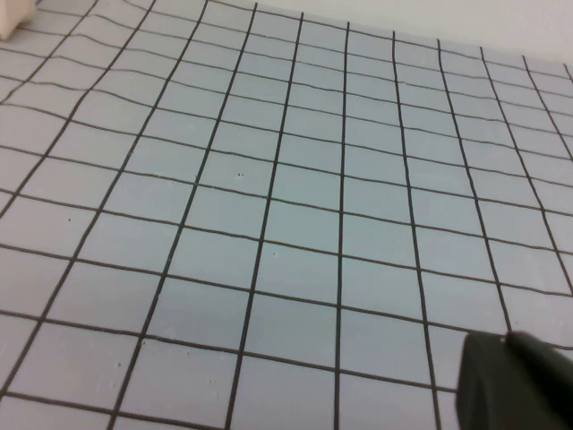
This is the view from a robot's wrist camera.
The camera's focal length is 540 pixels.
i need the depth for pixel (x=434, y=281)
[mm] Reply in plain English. Pixel (x=434, y=281) is at a depth of 354mm.
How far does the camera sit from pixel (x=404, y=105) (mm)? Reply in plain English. In this image, the depth of pixel (x=404, y=105) is roughly 503mm.
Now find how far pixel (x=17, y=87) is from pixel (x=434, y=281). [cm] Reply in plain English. Going straight from pixel (x=434, y=281) to pixel (x=17, y=87) covers 32.9cm.
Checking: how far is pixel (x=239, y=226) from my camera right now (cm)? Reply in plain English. From the lens, pixel (x=239, y=226) is about 35.1cm away.
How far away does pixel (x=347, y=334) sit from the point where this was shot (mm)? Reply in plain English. From where the picture was taken, pixel (x=347, y=334) is about 310mm away.
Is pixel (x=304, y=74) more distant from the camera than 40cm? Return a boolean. true
